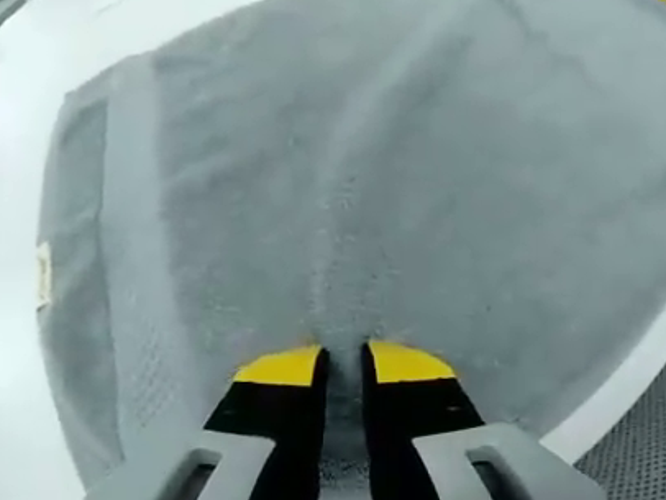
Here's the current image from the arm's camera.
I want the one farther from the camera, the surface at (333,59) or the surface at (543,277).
the surface at (333,59)
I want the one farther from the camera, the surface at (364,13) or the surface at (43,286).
the surface at (364,13)
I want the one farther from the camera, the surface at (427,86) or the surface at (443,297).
the surface at (427,86)
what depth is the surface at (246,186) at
0.162 metres
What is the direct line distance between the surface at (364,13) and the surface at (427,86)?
0.089 metres
